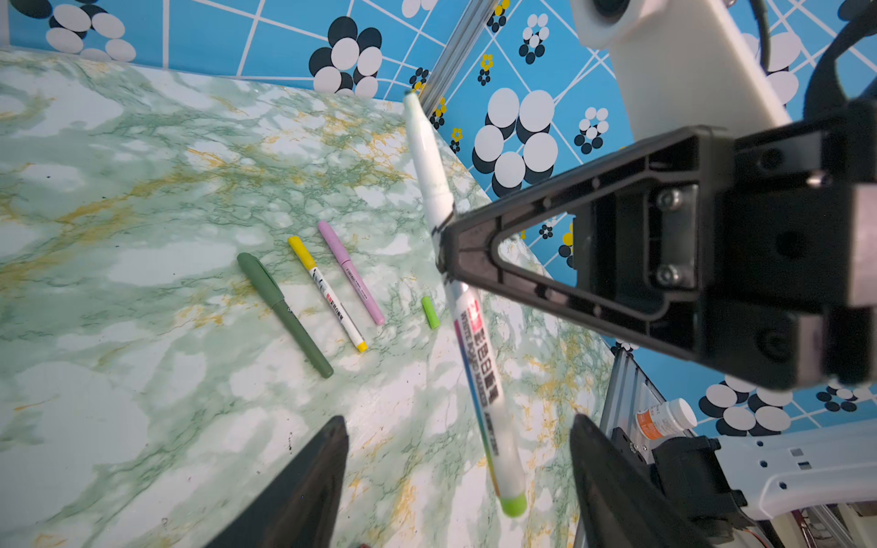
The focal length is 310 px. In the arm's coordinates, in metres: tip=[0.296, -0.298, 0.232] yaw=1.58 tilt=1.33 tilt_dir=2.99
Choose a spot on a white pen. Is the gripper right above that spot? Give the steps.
White pen: at (477, 360)
Going straight down, the gripper lands at: (279, 530)
Offset right in the picture: about -0.002 m
Offset up in the picture: about 0.014 m
Picture right, in the arm's axes = (cos(yaw), sin(yaw)) = (cos(1.58), sin(1.58)) = (-0.009, 1.000)
Picture up, in the arm's axes = (-sin(yaw), cos(yaw)) = (-1.000, -0.009)
Move = offset right * picture right + offset up * picture up = -0.002 * (-0.009, 1.000) + 0.014 * (-1.000, -0.009) = (-0.014, -0.002) m
New position = tip + move = (0.296, -0.298) + (-0.014, -0.002) = (0.282, -0.300) m
Length of the move = sqrt((-0.014)^2 + (-0.002)^2) = 0.014 m
Lined up (within 0.02 m)? 0.014 < 0.02, so yes
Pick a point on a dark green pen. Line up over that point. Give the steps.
Dark green pen: at (284, 313)
Going straight down, the gripper lands at: (279, 530)
Offset right in the picture: about -0.055 m
Offset up in the picture: about 0.141 m
Picture right, in the arm's axes = (cos(yaw), sin(yaw)) = (cos(1.58), sin(1.58)) = (-0.009, 1.000)
Picture up, in the arm's axes = (-sin(yaw), cos(yaw)) = (-1.000, -0.009)
Move = offset right * picture right + offset up * picture up = -0.055 * (-0.009, 1.000) + 0.141 * (-1.000, -0.009) = (-0.141, -0.056) m
New position = tip + move = (0.296, -0.298) + (-0.141, -0.056) = (0.155, -0.354) m
Length of the move = sqrt((-0.141)^2 + (-0.056)^2) = 0.152 m
Lined up to begin with (within 0.02 m)? 0.152 >= 0.02, so no
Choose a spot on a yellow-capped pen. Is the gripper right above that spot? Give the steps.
Yellow-capped pen: at (328, 293)
Going straight down, the gripper lands at: (279, 530)
Offset right in the picture: about -0.024 m (measured parallel to the ground, though from here the point appears right of the landing spot)
Offset up in the picture: about 0.176 m
Picture right, in the arm's axes = (cos(yaw), sin(yaw)) = (cos(1.58), sin(1.58)) = (-0.009, 1.000)
Picture up, in the arm's axes = (-sin(yaw), cos(yaw)) = (-1.000, -0.009)
Move = offset right * picture right + offset up * picture up = -0.024 * (-0.009, 1.000) + 0.176 * (-1.000, -0.009) = (-0.176, -0.026) m
New position = tip + move = (0.296, -0.298) + (-0.176, -0.026) = (0.120, -0.324) m
Length of the move = sqrt((-0.176)^2 + (-0.026)^2) = 0.178 m
Lined up (within 0.02 m)? 0.178 >= 0.02, so no
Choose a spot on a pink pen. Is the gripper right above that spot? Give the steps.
Pink pen: at (351, 272)
Going straight down, the gripper lands at: (279, 530)
Offset right in the picture: about -0.009 m (measured parallel to the ground, though from here the point appears right of the landing spot)
Offset up in the picture: about 0.213 m
Picture right, in the arm's axes = (cos(yaw), sin(yaw)) = (cos(1.58), sin(1.58)) = (-0.009, 1.000)
Picture up, in the arm's axes = (-sin(yaw), cos(yaw)) = (-1.000, -0.009)
Move = offset right * picture right + offset up * picture up = -0.009 * (-0.009, 1.000) + 0.213 * (-1.000, -0.009) = (-0.213, -0.011) m
New position = tip + move = (0.296, -0.298) + (-0.213, -0.011) = (0.083, -0.309) m
Length of the move = sqrt((-0.213)^2 + (-0.011)^2) = 0.213 m
Lined up (within 0.02 m)? 0.213 >= 0.02, so no
